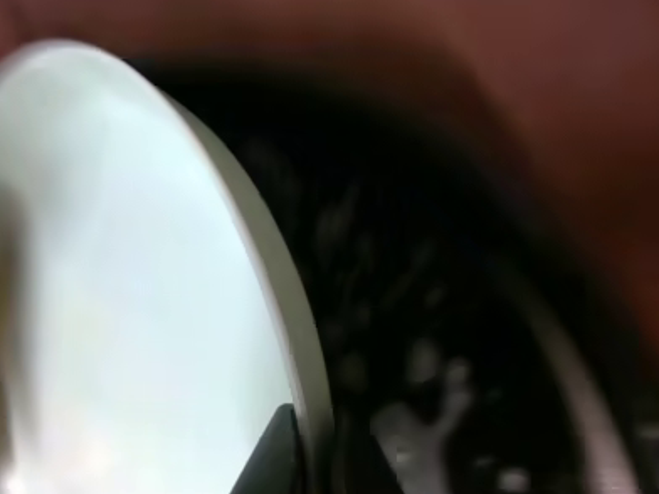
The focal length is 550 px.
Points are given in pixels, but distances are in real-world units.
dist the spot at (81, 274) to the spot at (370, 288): 9 cm
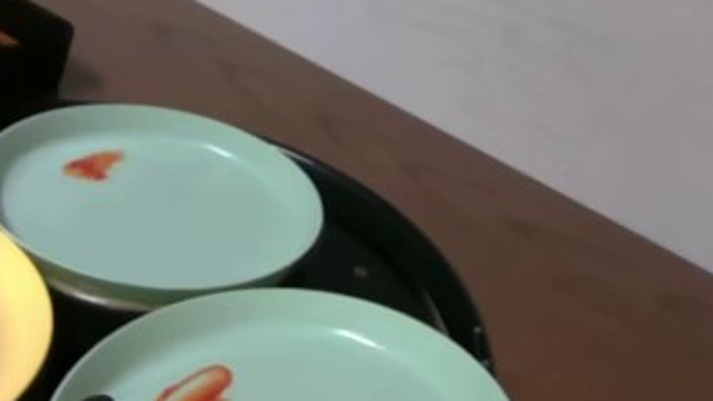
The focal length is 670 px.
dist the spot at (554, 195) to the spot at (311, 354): 35 cm
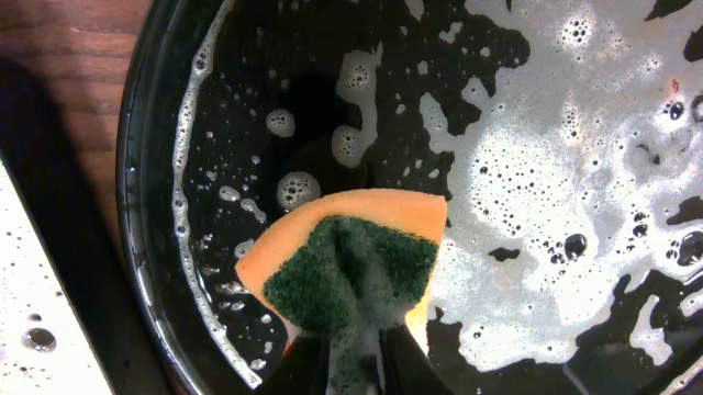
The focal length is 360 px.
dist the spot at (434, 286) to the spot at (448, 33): 12 cm
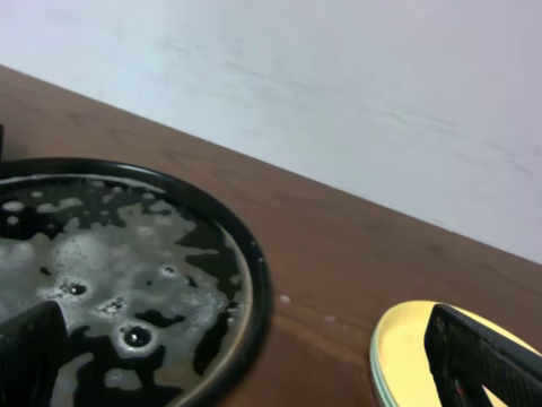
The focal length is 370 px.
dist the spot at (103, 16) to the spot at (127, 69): 10 cm
